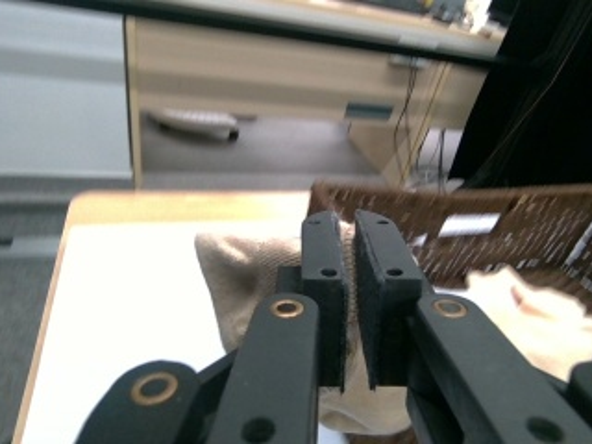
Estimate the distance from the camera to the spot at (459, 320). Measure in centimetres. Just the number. 6.7
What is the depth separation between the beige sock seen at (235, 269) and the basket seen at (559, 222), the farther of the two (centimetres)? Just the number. 34.3
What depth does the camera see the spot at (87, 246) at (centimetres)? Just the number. 39.6
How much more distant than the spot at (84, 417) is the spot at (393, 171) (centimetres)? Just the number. 167.9
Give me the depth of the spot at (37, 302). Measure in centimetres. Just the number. 108.3
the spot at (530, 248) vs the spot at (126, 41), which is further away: spot at (126, 41)
